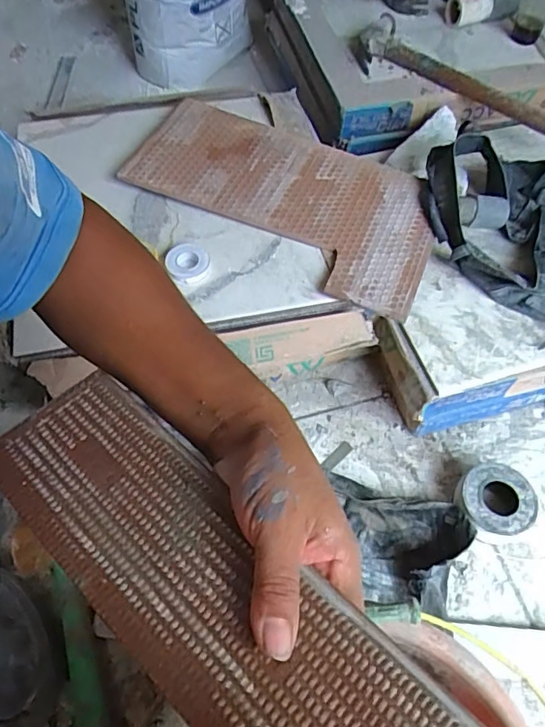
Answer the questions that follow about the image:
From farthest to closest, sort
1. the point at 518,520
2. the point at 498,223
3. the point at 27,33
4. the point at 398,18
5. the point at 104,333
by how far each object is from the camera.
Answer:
the point at 27,33 → the point at 398,18 → the point at 498,223 → the point at 518,520 → the point at 104,333

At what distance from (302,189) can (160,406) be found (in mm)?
447

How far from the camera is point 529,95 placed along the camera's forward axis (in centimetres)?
83.0

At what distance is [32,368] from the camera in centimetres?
56.0

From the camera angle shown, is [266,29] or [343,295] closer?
[343,295]

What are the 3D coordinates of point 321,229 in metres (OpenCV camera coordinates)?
(0.060, -0.165, 0.654)

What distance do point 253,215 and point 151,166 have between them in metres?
0.166

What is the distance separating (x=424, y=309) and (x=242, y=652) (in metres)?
0.491

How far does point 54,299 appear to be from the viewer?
37.4 centimetres

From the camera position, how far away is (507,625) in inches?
22.38

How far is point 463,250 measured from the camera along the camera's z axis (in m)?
0.638

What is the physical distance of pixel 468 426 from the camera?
2.272 feet

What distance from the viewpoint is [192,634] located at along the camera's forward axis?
24.8 centimetres

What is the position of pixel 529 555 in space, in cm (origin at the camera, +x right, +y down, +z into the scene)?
(29.6, 22.2, 61.2)

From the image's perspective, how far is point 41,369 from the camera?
561mm

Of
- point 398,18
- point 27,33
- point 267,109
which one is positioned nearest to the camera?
point 267,109

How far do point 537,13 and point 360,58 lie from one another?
12.47 inches

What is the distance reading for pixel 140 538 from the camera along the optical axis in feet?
0.911

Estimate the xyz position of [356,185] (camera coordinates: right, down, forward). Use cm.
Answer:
(11.1, -23.5, 70.2)

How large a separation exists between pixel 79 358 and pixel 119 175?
28.3cm

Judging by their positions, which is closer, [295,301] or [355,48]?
[295,301]

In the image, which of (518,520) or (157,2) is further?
(157,2)

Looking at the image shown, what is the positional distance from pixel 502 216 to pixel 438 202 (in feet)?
0.319
